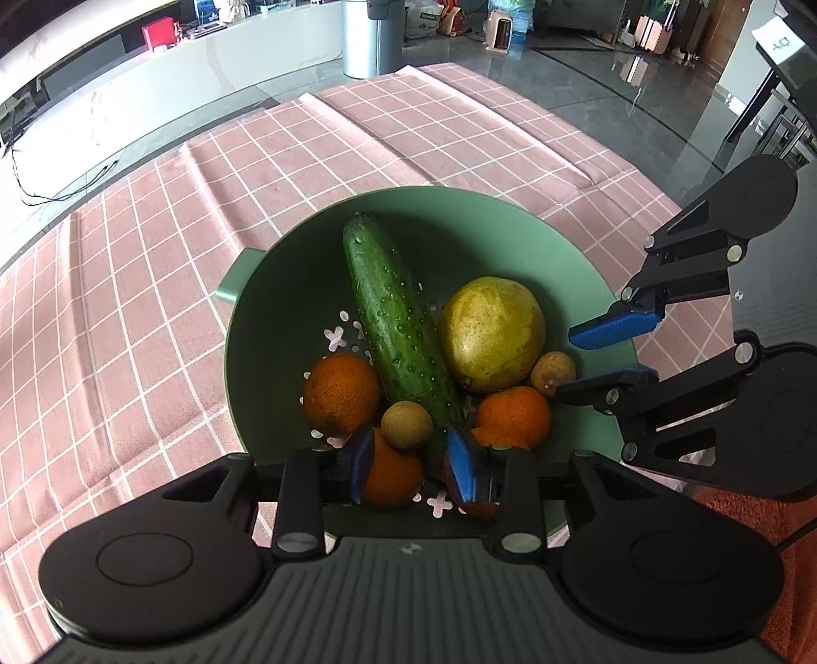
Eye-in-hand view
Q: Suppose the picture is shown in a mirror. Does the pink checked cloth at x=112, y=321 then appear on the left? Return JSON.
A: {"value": "no"}
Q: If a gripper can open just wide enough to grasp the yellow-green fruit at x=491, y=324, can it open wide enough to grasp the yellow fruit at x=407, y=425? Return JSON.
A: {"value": "yes"}
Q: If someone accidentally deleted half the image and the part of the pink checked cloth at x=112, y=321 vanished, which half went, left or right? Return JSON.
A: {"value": "left"}
